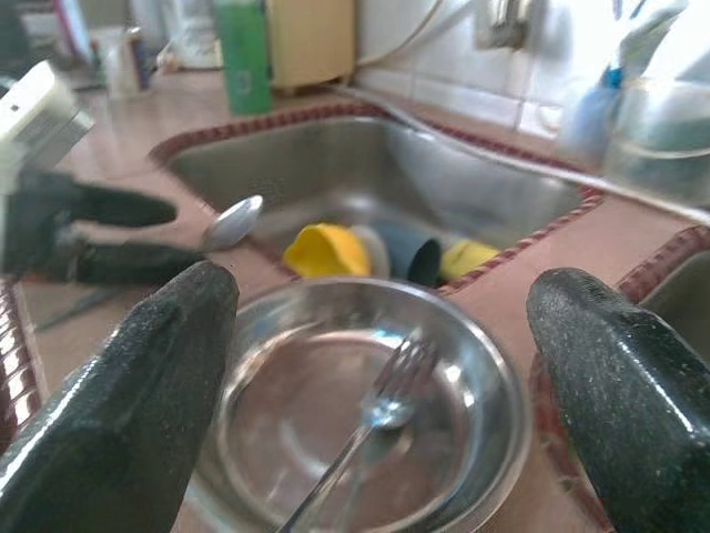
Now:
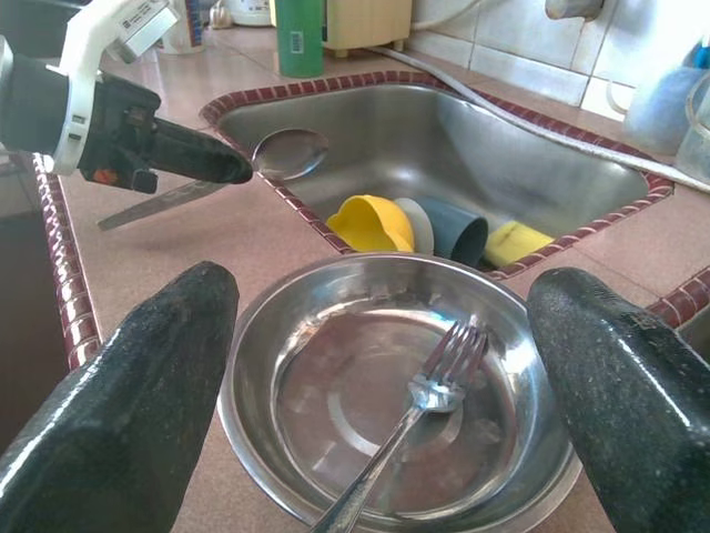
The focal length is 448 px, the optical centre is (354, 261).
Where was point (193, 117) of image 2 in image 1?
[143, 158]
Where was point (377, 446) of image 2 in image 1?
[329, 466]
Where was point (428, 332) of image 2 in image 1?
[376, 351]
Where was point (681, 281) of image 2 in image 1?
[615, 282]
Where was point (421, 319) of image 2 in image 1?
[368, 339]
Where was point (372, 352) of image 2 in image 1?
[322, 376]
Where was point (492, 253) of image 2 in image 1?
[447, 271]
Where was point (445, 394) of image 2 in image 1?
[396, 410]
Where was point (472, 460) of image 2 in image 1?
[423, 472]
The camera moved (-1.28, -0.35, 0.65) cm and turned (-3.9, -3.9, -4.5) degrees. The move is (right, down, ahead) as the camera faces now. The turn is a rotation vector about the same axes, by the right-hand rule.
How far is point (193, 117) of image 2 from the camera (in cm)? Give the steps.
Same point in image 1: (143, 158)
Lens distortion: small
With the camera's turn undone = (143, 158) rotated by (3.9, 3.9, 4.5) degrees = (185, 114)
Disparity in x = 185 − 193 = -8 px, too small to triangulate
Estimated depth ≈ 46.9 cm
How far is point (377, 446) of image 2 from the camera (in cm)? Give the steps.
Same point in image 1: (329, 466)
Lens distortion: small
With the camera's turn undone = (329, 466) rotated by (3.9, 3.9, 4.5) degrees = (345, 428)
Disparity in x = 345 − 377 = -32 px
Pixels from centre = 345 − 354 = -9 px
Depth = (focal length × move right − pixels from centre × move ahead) ÷ disparity = (448 × (-1.28) − (-9) × 0.65) ÷ (-32) = (-573.44 − (-5.85)) ÷ (-32) = -567.59 ÷ (-32) = 17.7 cm
